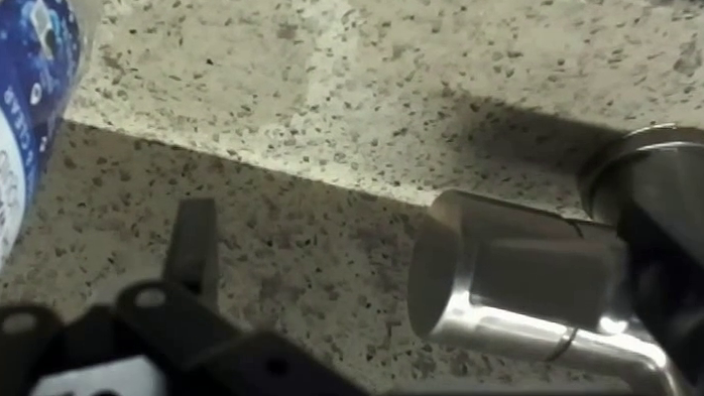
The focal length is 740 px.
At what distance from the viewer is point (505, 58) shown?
253 millimetres

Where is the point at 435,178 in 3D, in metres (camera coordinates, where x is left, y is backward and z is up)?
(-0.033, -0.302, 0.008)

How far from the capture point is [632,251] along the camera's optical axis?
16.1 centimetres

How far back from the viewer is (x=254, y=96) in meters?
0.270

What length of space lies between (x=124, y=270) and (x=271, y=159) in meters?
0.076

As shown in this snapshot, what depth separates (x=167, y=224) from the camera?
27.1 cm

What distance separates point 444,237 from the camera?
0.760ft

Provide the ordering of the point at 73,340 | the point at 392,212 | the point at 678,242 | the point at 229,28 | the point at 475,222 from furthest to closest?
1. the point at 392,212
2. the point at 229,28
3. the point at 475,222
4. the point at 678,242
5. the point at 73,340

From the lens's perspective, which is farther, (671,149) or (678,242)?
(671,149)

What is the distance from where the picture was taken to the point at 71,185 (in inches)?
10.49

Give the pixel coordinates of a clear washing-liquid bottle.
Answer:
(6, 92)

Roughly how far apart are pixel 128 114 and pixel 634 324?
0.190 metres

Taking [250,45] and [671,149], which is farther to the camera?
[671,149]

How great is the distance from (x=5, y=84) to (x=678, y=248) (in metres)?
0.151

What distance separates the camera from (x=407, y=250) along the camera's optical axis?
11.82 inches

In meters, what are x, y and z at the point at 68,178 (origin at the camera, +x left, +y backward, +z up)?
(0.106, -0.268, 0.007)

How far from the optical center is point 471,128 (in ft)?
0.916

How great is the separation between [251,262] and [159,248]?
34 millimetres
